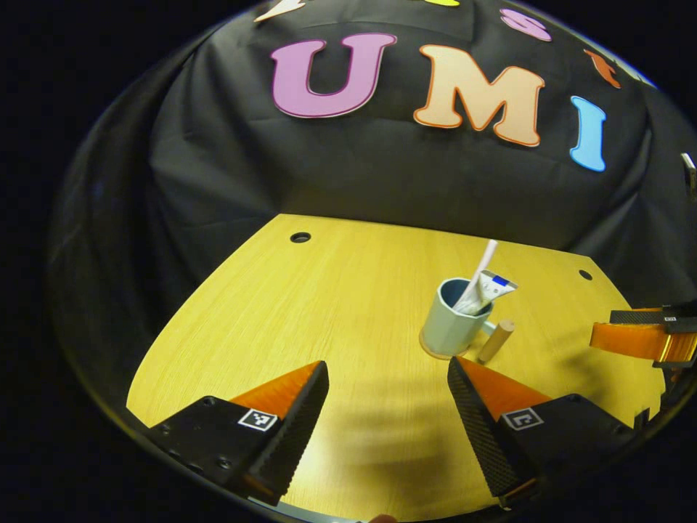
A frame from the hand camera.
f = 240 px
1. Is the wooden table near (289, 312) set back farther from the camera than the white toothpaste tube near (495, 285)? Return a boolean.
true
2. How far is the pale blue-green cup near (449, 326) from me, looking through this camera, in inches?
approx. 10.2 inches
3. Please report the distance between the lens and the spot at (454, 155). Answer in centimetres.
approx. 48.0 centimetres
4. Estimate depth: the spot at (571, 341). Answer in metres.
approx. 0.264 metres
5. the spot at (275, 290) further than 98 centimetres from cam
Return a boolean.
false
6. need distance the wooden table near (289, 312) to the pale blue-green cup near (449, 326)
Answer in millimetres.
approx. 259 millimetres
